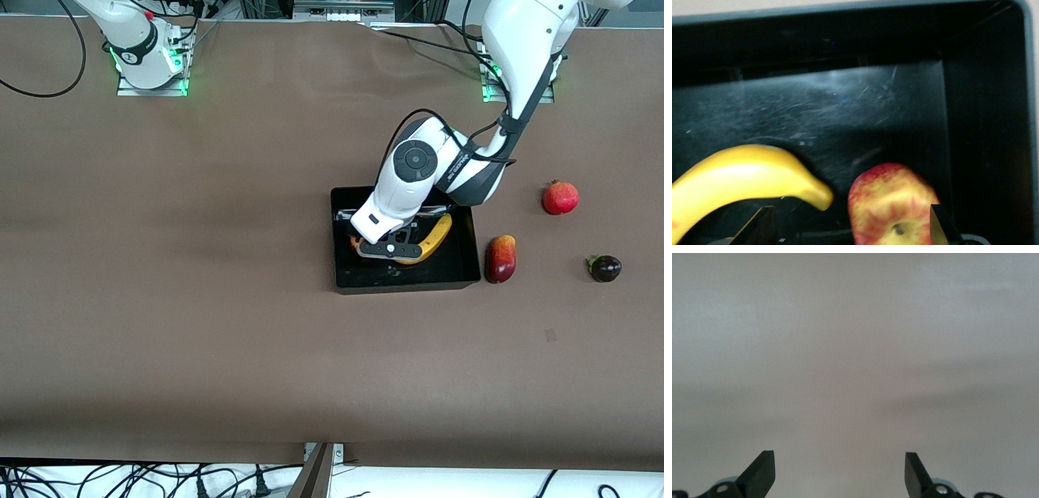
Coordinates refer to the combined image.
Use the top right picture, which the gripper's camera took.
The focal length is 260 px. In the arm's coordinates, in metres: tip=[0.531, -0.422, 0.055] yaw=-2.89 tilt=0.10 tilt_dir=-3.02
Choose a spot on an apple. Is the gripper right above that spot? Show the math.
Apple: pixel (892, 216)
Going straight down, the gripper lands at: (853, 200)
Gap right in the image ≈ 0.024 m
Gap up in the image ≈ -0.005 m
Image right, in the arm's axes = (cos(yaw), sin(yaw)) = (cos(-2.89), sin(-2.89)) = (-0.969, -0.249)
Image up, in the arm's axes = (-sin(yaw), cos(yaw)) = (0.249, -0.969)
Move = gap right · image right + gap up · image up = 0.024 · (-0.969, -0.249) + (-0.005) · (0.249, -0.969) = (-0.025, -0.001) m
New position = tip + move = (0.531, -0.422) + (-0.025, -0.001) = (0.506, -0.423) m
Length of the move = √((-0.025)² + (-0.001)²) = 0.025 m
Lined up (within 0.02 m)? 0.025 ≥ 0.02, so no
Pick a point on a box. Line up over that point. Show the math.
Box: pixel (855, 6)
Going straight down, the gripper lands at: (853, 200)
Gap right in the image ≈ 0.002 m
Gap up in the image ≈ 0.114 m
Image right, in the arm's axes = (cos(yaw), sin(yaw)) = (cos(-2.89), sin(-2.89)) = (-0.969, -0.249)
Image up, in the arm's axes = (-sin(yaw), cos(yaw)) = (0.249, -0.969)
Move = gap right · image right + gap up · image up = 0.002 · (-0.969, -0.249) + 0.114 · (0.249, -0.969) = (0.026, -0.111) m
New position = tip + move = (0.531, -0.422) + (0.026, -0.111) = (0.557, -0.533) m
Length of the move = √(0.026² + (-0.111)²) = 0.114 m
Lined up before moving (within 0.02 m)? 0.114 ≥ 0.02, so no
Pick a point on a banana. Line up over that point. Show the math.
Banana: pixel (727, 179)
Going straight down, the gripper lands at: (853, 200)
Gap right in the image ≈ -0.087 m
Gap up in the image ≈ 0.015 m
Image right, in the arm's axes = (cos(yaw), sin(yaw)) = (cos(-2.89), sin(-2.89)) = (-0.969, -0.249)
Image up, in the arm's axes = (-sin(yaw), cos(yaw)) = (0.249, -0.969)
Move = gap right · image right + gap up · image up = -0.087 · (-0.969, -0.249) + 0.015 · (0.249, -0.969) = (0.088, 0.007) m
New position = tip + move = (0.531, -0.422) + (0.088, 0.007) = (0.619, -0.415) m
Length of the move = √(0.088² + 0.007²) = 0.088 m
Lined up before moving (within 0.02 m)? 0.088 ≥ 0.02, so no
